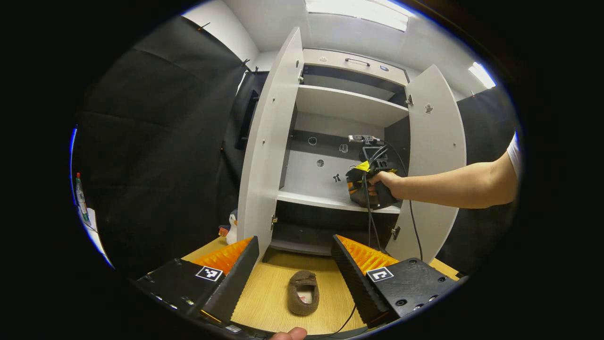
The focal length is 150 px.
the surface at x=401, y=220/the surface at x=289, y=174 farther from lens	the surface at x=289, y=174
the surface at x=205, y=181 camera distance	818 millimetres
distance between the surface at x=401, y=220 and the surface at x=283, y=120	572 millimetres
measured depth of the surface at x=252, y=61	1535 millimetres
farther of the surface at x=283, y=120 and the surface at x=363, y=270	the surface at x=283, y=120
range to the surface at x=266, y=283	343 millimetres
